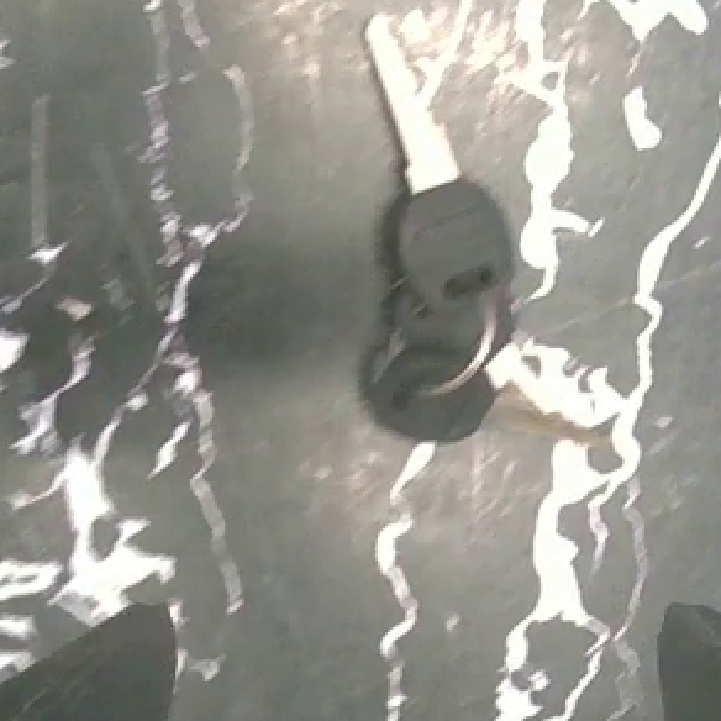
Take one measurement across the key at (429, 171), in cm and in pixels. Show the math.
Real size ≈ 5.4 cm
Opposite edges: (378, 18), (472, 299)
Size in the image = sqrt((472 - 378)^2 + (299 - 18)^2) = 296 px
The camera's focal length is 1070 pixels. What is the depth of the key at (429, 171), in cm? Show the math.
Depth = focal length * real size / size in the image = 1070 * 5.4 / 296 = 19.5 cm
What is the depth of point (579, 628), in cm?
25.0
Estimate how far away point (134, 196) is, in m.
0.19
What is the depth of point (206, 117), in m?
0.19
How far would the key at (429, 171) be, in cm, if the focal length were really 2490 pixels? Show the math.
Depth = focal length * real size / size in the image = 2490 * 5.4 / 296 = 45.4 cm
